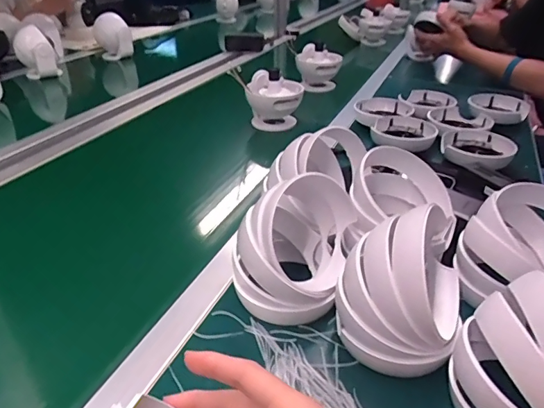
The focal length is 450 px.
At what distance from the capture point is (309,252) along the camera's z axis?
0.518 m

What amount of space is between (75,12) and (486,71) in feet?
4.901

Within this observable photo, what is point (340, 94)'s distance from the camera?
4.442 ft

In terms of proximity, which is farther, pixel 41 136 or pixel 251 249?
pixel 41 136

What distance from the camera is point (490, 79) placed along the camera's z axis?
1284mm

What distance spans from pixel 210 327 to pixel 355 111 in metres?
0.603

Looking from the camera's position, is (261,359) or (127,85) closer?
(261,359)

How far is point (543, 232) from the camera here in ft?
1.680

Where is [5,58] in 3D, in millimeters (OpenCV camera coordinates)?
(-842, -459, 1426)

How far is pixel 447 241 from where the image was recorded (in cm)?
49.9

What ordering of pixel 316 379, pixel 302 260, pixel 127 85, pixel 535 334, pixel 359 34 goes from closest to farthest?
pixel 535 334
pixel 316 379
pixel 302 260
pixel 127 85
pixel 359 34

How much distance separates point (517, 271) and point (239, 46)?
138.5cm

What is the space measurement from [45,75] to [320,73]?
2.539ft

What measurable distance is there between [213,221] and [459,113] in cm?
57.4

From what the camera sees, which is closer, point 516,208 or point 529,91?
point 516,208

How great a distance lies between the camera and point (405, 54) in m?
1.530

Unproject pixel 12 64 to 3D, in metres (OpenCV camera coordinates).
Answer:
(-0.817, -0.437, 1.419)

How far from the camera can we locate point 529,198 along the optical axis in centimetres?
50.1

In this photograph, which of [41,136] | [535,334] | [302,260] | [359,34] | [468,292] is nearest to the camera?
[535,334]

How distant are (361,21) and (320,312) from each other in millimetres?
1583

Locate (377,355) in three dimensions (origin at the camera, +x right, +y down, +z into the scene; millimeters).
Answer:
(91, 131, 390)

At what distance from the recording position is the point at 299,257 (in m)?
0.528

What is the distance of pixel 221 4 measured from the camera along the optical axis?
2205 mm
